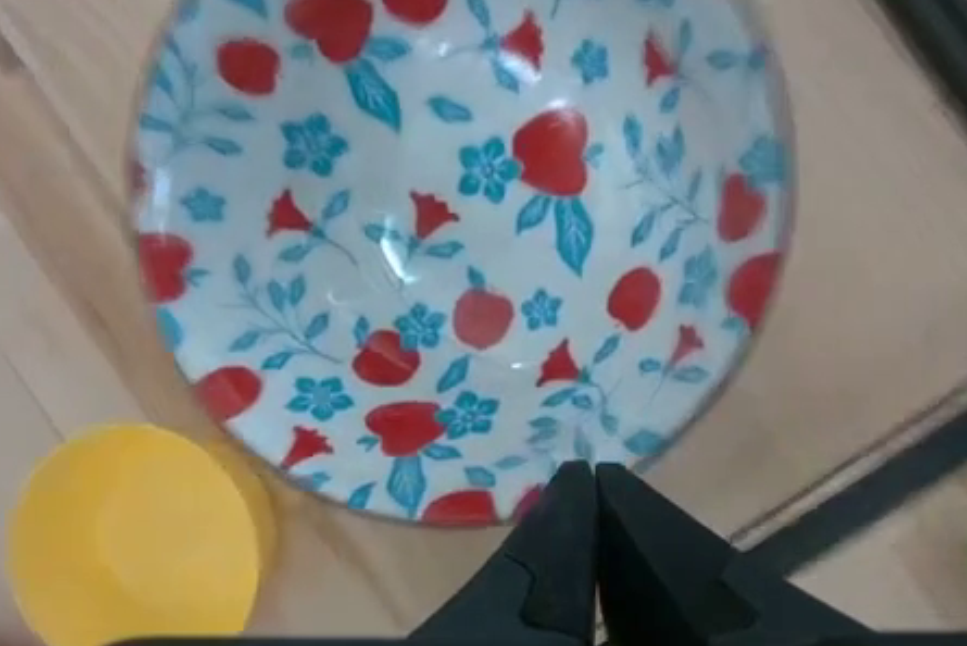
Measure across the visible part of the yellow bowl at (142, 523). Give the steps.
True size ≈ 12.0 cm
Opposite edges: (8, 556), (269, 514)
Size in pixels = √((269 − 8)² + (556 − 514)²) = 264 px
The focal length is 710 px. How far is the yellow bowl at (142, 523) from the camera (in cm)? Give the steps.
Distance = focal length × true size ÷ size in pixels = 710 × 12.0 ÷ 264 = 32.3 cm
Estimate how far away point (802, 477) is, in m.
0.338
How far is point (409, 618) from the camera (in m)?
0.355
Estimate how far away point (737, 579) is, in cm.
6.8
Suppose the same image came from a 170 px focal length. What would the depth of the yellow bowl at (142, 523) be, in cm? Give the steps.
Distance = focal length × true size ÷ size in pixels = 170 × 12.0 ÷ 264 = 7.7 cm
